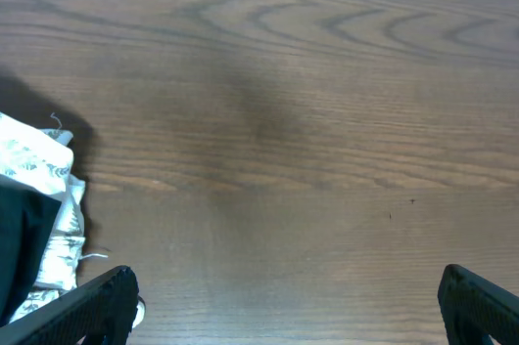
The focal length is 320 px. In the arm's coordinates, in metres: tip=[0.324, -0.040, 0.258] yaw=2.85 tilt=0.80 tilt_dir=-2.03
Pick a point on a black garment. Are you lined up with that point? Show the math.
Black garment: pixel (11, 214)
Where the gripper would land if lowered vertically: (239, 279)
Offset right in the image ≈ -0.185 m
Offset up in the image ≈ 0.045 m
Image right, in the arm's axes = (cos(yaw), sin(yaw)) = (cos(2.85), sin(2.85)) = (-0.958, 0.287)
Image up, in the arm's axes = (-sin(yaw), cos(yaw)) = (-0.287, -0.958)
Move = offset right × image right + offset up × image up = -0.185 × (-0.958, 0.287) + 0.045 × (-0.287, -0.958) = (0.164, -0.096) m
Goal = tip + move = (0.324, -0.040) + (0.164, -0.096) = (0.488, -0.136) m
Length of the move = √(0.164² + (-0.096)²) = 0.190 m
Lined up (within 0.02 m)? 0.190 ≥ 0.02, so no
